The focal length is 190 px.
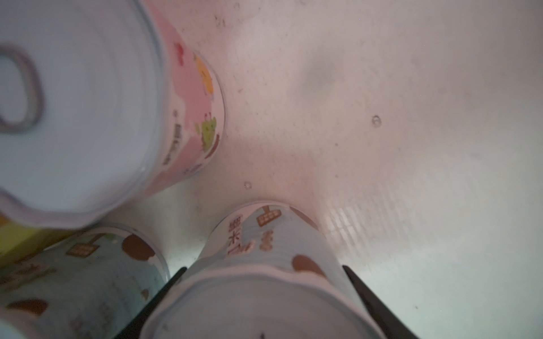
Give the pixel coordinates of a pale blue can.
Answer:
(264,235)

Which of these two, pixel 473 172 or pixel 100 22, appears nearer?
pixel 100 22

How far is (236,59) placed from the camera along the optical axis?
0.336 ft

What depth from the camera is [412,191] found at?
104 millimetres

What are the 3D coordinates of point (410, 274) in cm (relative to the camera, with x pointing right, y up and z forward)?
(8.8, -5.8, 11.1)

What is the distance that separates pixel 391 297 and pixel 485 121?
0.336ft

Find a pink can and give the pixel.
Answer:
(190,97)

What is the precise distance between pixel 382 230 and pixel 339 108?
0.069m

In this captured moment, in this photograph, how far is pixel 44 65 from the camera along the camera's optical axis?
0.051 m

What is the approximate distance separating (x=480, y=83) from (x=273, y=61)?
103mm

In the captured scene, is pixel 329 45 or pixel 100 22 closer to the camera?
pixel 100 22

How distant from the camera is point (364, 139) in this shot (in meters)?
0.102

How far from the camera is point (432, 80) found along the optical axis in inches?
3.75

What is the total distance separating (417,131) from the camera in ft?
0.326

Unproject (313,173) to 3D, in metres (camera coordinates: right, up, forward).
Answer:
(0.030, -0.003, 0.108)

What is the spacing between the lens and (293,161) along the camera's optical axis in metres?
0.108

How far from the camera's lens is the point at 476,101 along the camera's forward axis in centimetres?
9.5

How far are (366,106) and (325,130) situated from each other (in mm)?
24
